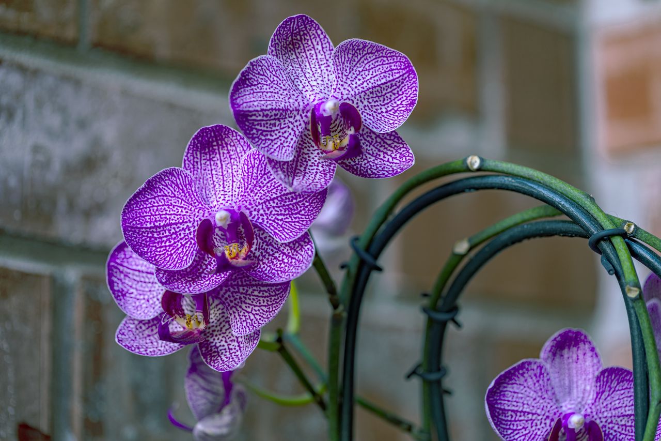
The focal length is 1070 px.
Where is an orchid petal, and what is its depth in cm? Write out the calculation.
Location: (269, 108)
Opposite edges: (253, 59), (286, 160)
Apparent size = √((286 − 253)² + (160 − 59)²) = 106 px
Actual size ≈ 3.9 cm
Depth = focal length × actual size / apparent size = 1070 × 3.9 / 106 = 39.4 cm
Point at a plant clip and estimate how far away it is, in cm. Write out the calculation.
Location: (443, 315)
Opposite edges: (422, 311), (460, 323)
Apparent size = √((460 − 422)² + (323 − 311)²) = 40 px
Actual size ≈ 1.7 cm
Depth = focal length × actual size / apparent size = 1070 × 1.7 / 40 = 45.5 cm
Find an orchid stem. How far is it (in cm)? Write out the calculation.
Location: (452, 267)
Opposite edges: (422, 426), (533, 207)
Apparent size = √((533 − 422)² + (426 − 207)²) = 246 px
Actual size ≈ 9.9 cm
Depth = focal length × actual size / apparent size = 1070 × 9.9 / 246 = 43.1 cm
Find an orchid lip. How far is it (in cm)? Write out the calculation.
Location: (227, 239)
Opposite edges: (215, 214), (241, 267)
Apparent size = √((241 − 215)² + (267 − 214)²) = 59 px
Actual size ≈ 2.2 cm
Depth = focal length × actual size / apparent size = 1070 × 2.2 / 59 = 39.9 cm
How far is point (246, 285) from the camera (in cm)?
40.6
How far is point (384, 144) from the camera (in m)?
0.402
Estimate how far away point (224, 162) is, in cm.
40.3
